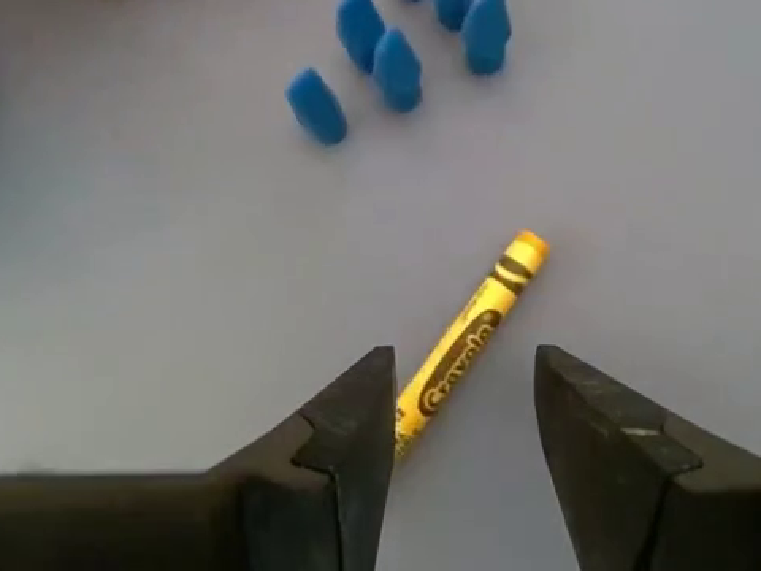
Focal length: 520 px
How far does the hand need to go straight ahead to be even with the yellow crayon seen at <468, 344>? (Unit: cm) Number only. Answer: 1
